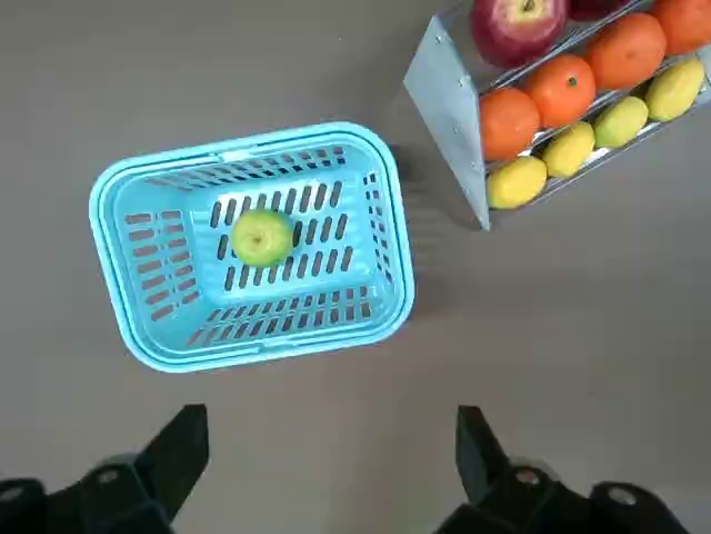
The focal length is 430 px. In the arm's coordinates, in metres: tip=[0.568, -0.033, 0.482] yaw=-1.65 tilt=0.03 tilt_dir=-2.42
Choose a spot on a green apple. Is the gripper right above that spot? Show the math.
Green apple: at (262, 238)
Going straight down, the gripper lands at: (350, 259)
Gap right in the picture ≈ -0.113 m
Gap up in the picture ≈ 0.036 m
Picture right, in the arm's axes = (cos(yaw), sin(yaw)) = (cos(-1.65), sin(-1.65)) = (-0.079, -0.997)
Picture up, in the arm's axes = (-sin(yaw), cos(yaw)) = (0.997, -0.079)
Move = gap right × picture right + gap up × picture up = -0.113 × (-0.079, -0.997) + 0.036 × (0.997, -0.079) = (0.045, 0.110) m
New position = tip + move = (0.568, -0.033) + (0.045, 0.110) = (0.613, 0.077) m
Length of the move = √(0.045² + 0.110²) = 0.119 m
Lined up (within 0.02 m)? 0.119 ≥ 0.02, so no
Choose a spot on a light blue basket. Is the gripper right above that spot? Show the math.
Light blue basket: at (239, 146)
Going straight down, the gripper lands at: (350, 259)
Gap right in the picture ≈ -0.109 m
Gap up in the picture ≈ 0.137 m
Picture right, in the arm's axes = (cos(yaw), sin(yaw)) = (cos(-1.65), sin(-1.65)) = (-0.079, -0.997)
Picture up, in the arm's axes = (-sin(yaw), cos(yaw)) = (0.997, -0.079)
Move = gap right × picture right + gap up × picture up = -0.109 × (-0.079, -0.997) + 0.137 × (0.997, -0.079) = (0.145, 0.098) m
New position = tip + move = (0.568, -0.033) + (0.145, 0.098) = (0.713, 0.065) m
Length of the move = √(0.145² + 0.098²) = 0.175 m
Lined up (within 0.02 m)? 0.175 ≥ 0.02, so no
